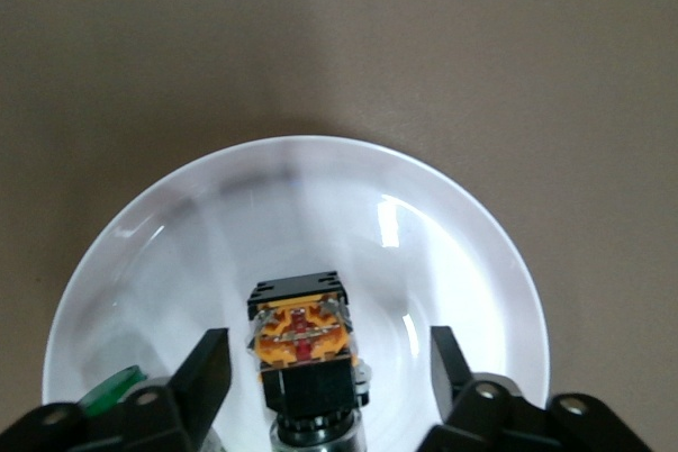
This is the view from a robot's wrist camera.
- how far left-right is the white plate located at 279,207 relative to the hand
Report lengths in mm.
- 19 millimetres to the left
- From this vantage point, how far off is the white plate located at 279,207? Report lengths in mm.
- around 164 millimetres
